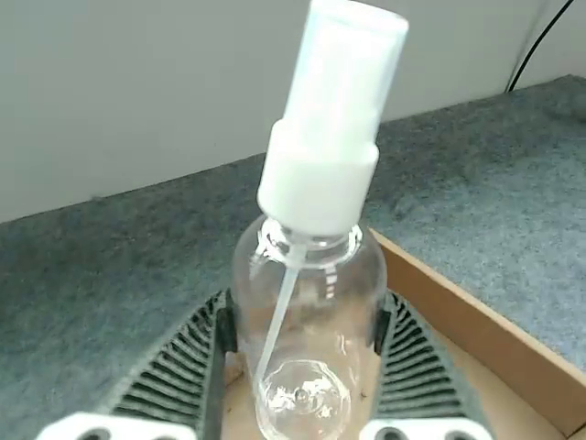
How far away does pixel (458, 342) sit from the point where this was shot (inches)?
10 inches.
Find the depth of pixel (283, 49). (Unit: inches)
13 inches.
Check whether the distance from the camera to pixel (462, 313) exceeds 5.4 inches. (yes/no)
Yes.
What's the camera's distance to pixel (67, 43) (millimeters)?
284 millimeters.
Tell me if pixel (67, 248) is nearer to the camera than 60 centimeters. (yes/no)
Yes.
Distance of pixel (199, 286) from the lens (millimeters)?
296 millimeters.
